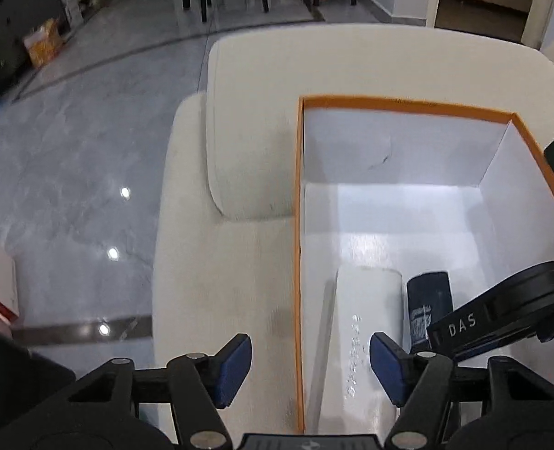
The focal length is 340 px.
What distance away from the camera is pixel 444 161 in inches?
12.69

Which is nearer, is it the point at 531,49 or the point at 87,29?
the point at 531,49

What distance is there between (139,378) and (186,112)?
46.5cm

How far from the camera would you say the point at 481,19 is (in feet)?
5.463

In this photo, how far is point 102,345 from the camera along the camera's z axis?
0.682m

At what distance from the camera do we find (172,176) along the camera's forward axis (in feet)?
1.371

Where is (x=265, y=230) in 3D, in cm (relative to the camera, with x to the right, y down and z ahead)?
(-1.1, 0.5, 35.3)

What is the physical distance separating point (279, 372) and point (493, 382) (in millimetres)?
221

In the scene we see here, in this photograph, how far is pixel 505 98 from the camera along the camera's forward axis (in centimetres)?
38.2

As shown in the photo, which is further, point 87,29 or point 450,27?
point 87,29

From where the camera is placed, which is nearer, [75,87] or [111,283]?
[111,283]

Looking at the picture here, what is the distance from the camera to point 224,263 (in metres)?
0.337

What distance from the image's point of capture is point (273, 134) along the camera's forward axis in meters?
0.373

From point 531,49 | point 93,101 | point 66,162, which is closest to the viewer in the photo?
point 531,49

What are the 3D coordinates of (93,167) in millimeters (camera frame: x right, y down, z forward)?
(-632, -209, 1059)

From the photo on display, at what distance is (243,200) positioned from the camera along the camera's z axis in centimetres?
36.6

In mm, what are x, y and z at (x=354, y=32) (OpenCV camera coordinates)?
(102, -277, 430)

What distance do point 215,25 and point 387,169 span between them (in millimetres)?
1785

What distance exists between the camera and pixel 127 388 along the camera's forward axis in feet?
0.250

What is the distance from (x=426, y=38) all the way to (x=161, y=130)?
36.77 inches

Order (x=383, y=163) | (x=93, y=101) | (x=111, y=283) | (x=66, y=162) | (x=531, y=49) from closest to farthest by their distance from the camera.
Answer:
1. (x=383, y=163)
2. (x=531, y=49)
3. (x=111, y=283)
4. (x=66, y=162)
5. (x=93, y=101)

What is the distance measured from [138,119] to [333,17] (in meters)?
1.160

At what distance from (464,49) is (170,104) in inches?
42.23
